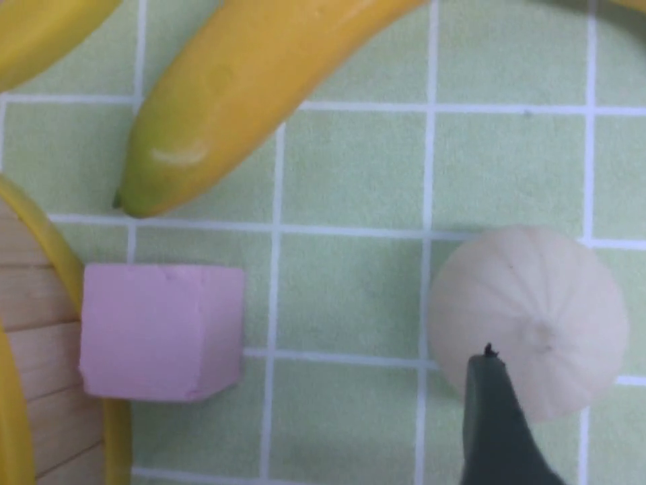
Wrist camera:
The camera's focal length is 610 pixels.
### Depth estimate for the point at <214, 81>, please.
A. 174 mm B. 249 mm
A

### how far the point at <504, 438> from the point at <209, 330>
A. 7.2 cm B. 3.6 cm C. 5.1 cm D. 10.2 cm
D

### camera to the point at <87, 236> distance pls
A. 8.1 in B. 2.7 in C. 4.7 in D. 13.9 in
A

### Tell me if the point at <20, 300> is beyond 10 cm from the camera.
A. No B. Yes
B

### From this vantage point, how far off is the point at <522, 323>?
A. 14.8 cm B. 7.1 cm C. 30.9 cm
A

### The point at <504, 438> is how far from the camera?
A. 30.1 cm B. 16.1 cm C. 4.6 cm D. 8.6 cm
D

